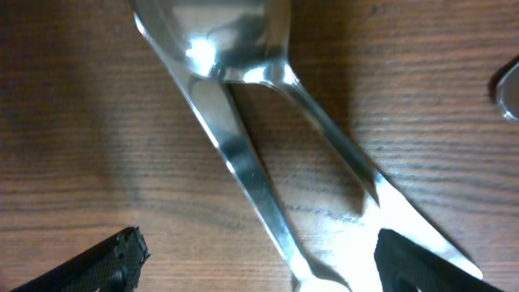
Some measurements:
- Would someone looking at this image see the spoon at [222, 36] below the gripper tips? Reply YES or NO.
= NO.
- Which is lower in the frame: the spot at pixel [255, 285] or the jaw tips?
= The spot at pixel [255, 285].
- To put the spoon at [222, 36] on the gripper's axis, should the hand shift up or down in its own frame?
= up
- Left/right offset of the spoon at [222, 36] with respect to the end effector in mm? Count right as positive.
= -11
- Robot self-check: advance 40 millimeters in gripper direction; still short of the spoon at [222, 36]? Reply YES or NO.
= NO.
